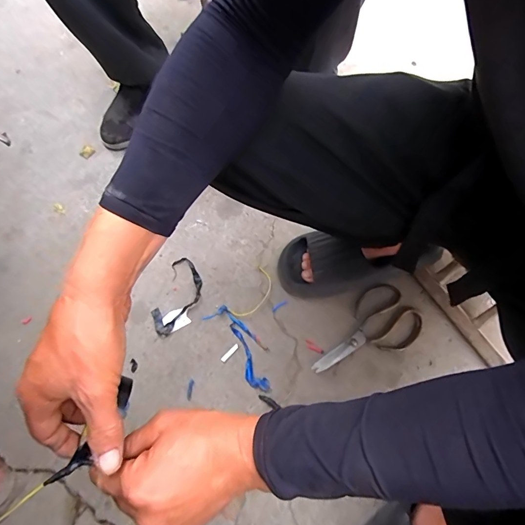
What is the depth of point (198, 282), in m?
0.680
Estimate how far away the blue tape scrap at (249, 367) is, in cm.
62.9
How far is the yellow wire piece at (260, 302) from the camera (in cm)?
68.3
